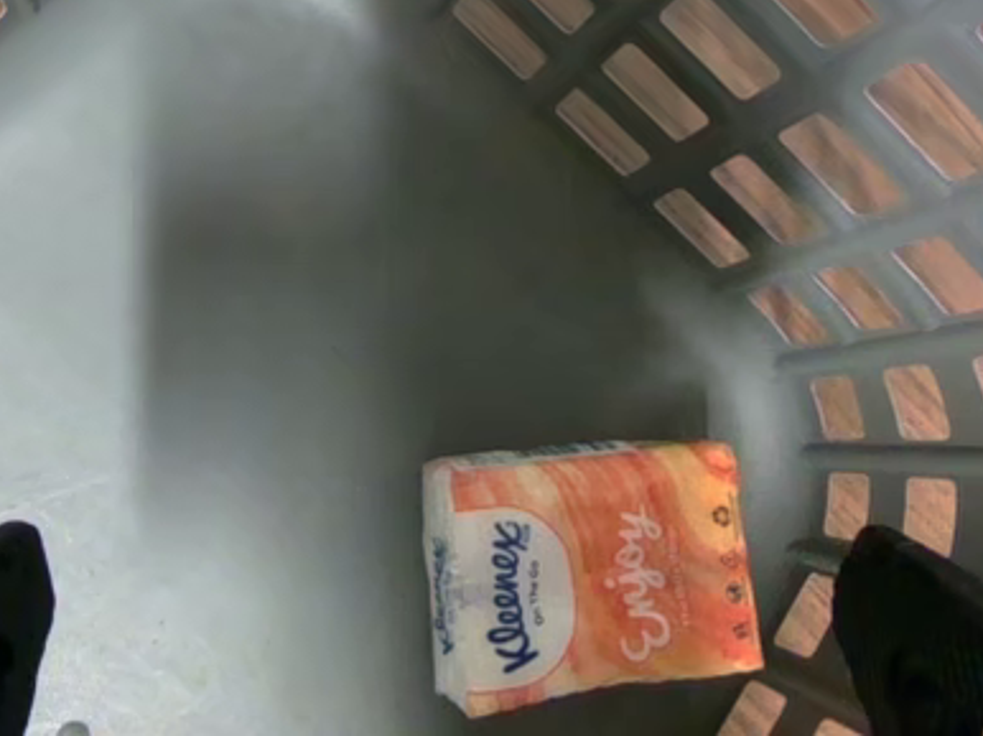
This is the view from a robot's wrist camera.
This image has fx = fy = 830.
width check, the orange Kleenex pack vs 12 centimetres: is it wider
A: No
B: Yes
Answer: A: No
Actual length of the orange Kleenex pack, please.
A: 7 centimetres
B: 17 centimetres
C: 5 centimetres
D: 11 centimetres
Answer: A: 7 centimetres
